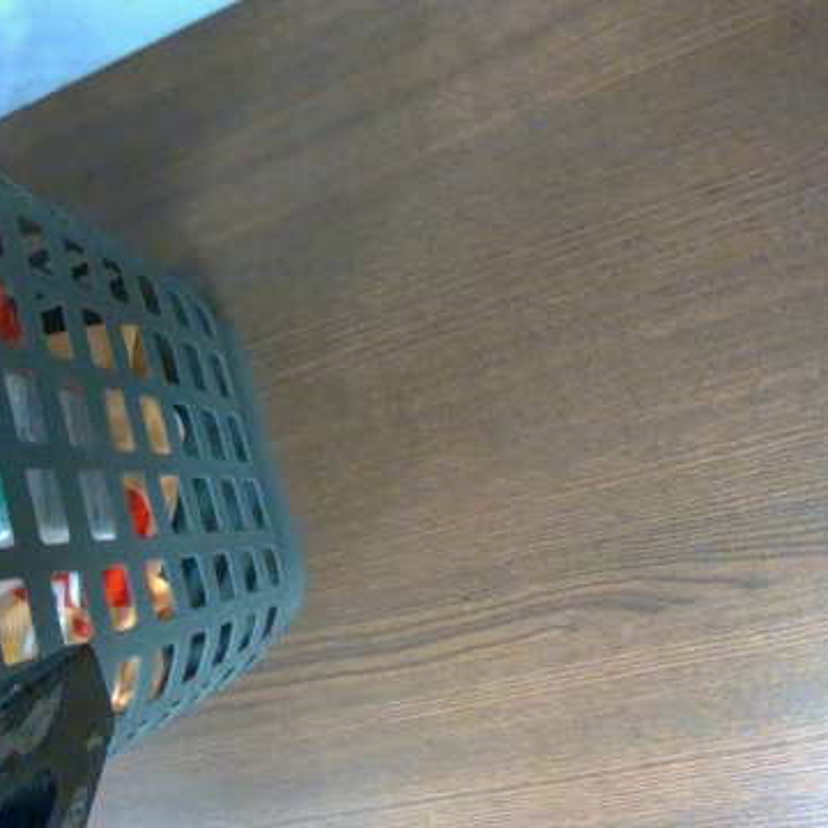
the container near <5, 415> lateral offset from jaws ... 162mm to the left
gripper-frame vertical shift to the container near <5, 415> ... 29mm down
